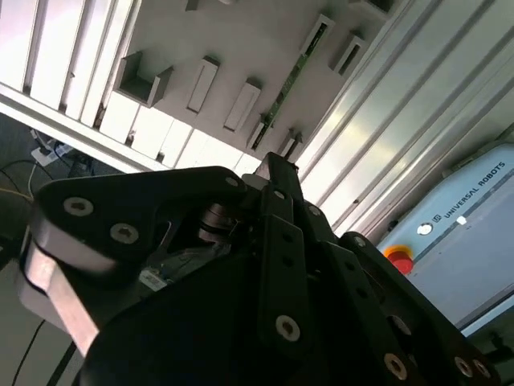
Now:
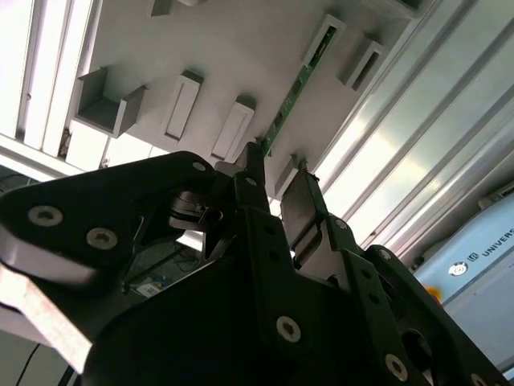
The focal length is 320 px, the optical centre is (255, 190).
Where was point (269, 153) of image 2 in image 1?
[271, 125]
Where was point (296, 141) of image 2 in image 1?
[294, 118]
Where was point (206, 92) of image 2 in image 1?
[221, 73]
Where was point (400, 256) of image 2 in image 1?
[379, 222]
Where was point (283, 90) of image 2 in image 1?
[284, 74]
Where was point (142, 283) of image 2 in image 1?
[141, 270]
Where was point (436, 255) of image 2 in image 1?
[407, 217]
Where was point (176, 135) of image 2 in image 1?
[195, 109]
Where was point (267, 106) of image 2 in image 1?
[270, 87]
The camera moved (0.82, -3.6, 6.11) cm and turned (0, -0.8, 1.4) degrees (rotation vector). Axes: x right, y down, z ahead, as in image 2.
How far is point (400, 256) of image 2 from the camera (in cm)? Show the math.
In image 1: (379, 222)
Lens distortion: small
Without the rotation = (379, 222) rotated by (0, 0.8, -1.4) degrees = (385, 219)
Shift in y = 219 - 256 = -37 px
Pixels from centre = 219 - 190 = 29 px
Depth = (focal length · move down - pixels from centre · move ahead) / shift = (320 · (-3.6) - 29 · 6.11) / (-37) = (-1152 - 177.19) / (-37) = -1329.19 / (-37) = 35.9 cm
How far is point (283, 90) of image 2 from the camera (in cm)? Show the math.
In image 1: (284, 74)
Lens distortion: small
Without the rotation = (284, 74) rotated by (0, 0.8, -1.4) degrees = (286, 73)
Shift in y = 73 - 90 = -17 px
Pixels from centre = 73 - 190 = -117 px
Depth = (focal length · move down - pixels from centre · move ahead) / shift = (320 · (-3.6) - (-117) · 6.11) / (-17) = (-1152 - (-714.87)) / (-17) = -437.13 / (-17) = 25.7 cm
